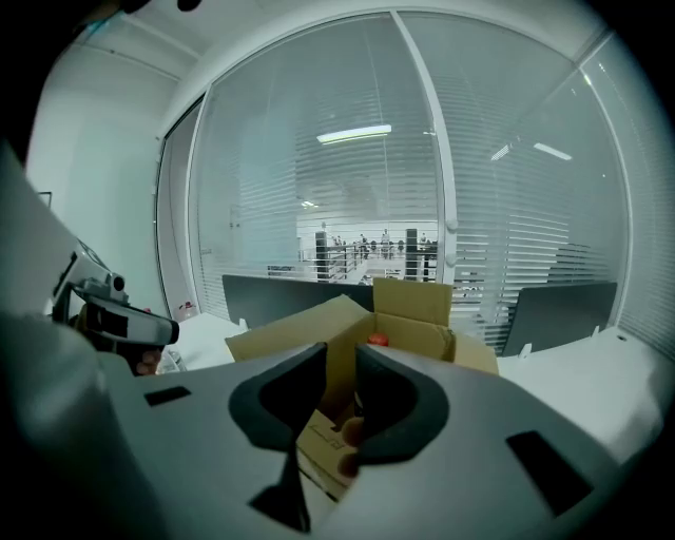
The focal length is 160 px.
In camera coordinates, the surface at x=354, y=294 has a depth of 46.0cm.
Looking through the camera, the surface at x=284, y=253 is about 60.4cm away.
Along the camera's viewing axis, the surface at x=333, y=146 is 46.5cm out.
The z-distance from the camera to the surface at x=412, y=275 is 46.0cm.
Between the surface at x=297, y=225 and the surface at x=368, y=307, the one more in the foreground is the surface at x=368, y=307.
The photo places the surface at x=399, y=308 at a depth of 32.9cm.
